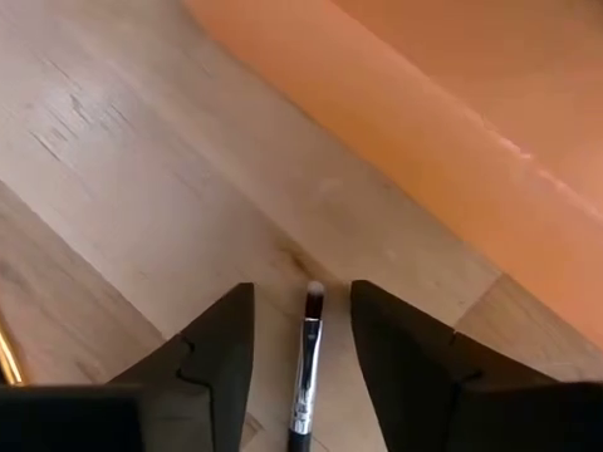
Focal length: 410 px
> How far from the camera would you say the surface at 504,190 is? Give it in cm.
10.7
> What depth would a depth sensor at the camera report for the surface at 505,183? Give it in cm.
10.7
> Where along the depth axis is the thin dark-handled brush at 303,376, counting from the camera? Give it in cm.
10.4
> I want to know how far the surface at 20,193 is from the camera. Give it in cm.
10.2
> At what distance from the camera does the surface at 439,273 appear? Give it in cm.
10.6
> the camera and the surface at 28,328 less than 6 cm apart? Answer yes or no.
No.
